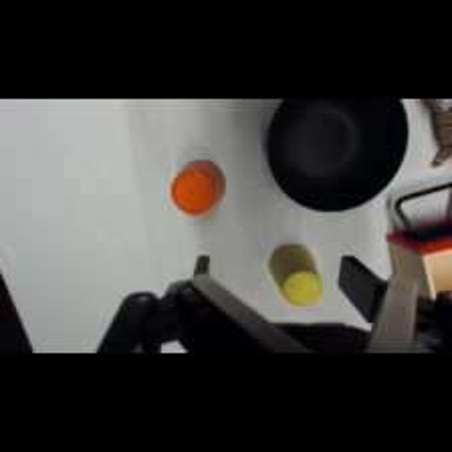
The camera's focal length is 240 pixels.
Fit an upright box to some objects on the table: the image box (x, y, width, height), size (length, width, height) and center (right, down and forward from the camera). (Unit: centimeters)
- orange cup: [172, 159, 54, 57]; [6.7, 6.4, 8.4]; [-3.3, -5.8, 35.5] cm
- yellow cup: [270, 244, 53, 63]; [6.9, 6.6, 8.3]; [10.6, 7.3, 38.7] cm
- black bowl: [268, 99, 142, 113]; [17.1, 15.0, 5.8]; [14.6, -10.3, 34.7] cm

